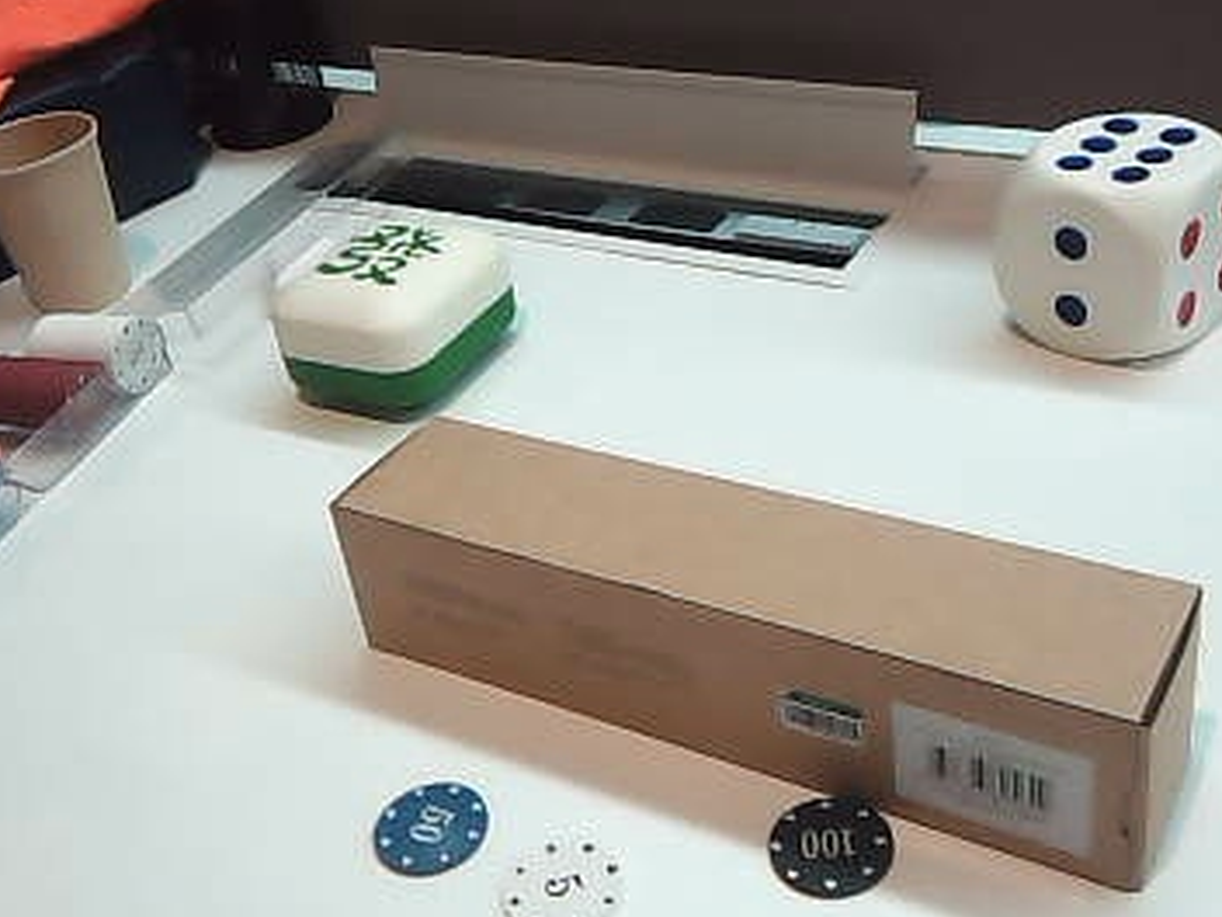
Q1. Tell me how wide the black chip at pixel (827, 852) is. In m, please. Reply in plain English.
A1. The width across the black chip at pixel (827, 852) works out to 0.038m.

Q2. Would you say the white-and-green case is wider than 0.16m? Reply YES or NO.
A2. NO

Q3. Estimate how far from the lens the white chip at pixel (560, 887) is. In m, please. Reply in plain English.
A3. The distance from the camera to the white chip at pixel (560, 887) comes out to 0.495m.

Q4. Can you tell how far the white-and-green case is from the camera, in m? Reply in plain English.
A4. The white-and-green case sits 0.703m from the camera.

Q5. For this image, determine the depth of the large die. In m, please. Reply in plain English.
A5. By my estimate, the large die is 0.643m from the camera.

